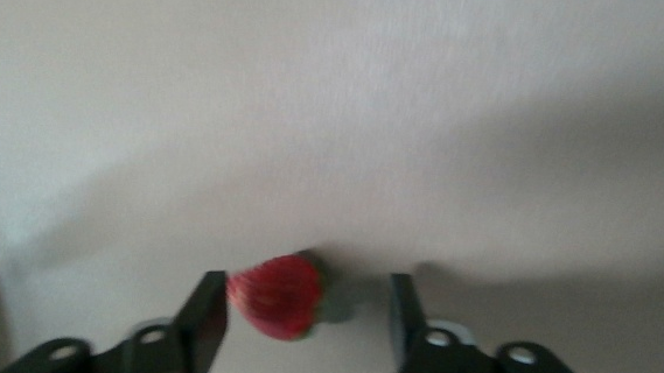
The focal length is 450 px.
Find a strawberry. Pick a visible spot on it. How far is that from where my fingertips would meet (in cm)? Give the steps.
Where the fingertips would meet: pixel (310, 295), depth ≈ 16.4 cm
Strawberry: pixel (279, 295), depth ≈ 15.8 cm
Ahead = object depth - fingertip depth = 15.8 - 16.4 = -0.6 cm
Right of the fingertips ≈ -1.1 cm
Down from the fingertips ≈ -0.2 cm
Total distance = sqrt(ahead^2 + right^2 + down^2) = sqrt((-0.6)^2 + (-1.1)^2 + (-0.2)^2) = 1.3 cm
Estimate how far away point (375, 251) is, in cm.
16.8
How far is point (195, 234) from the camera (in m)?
0.20
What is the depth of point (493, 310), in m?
0.15
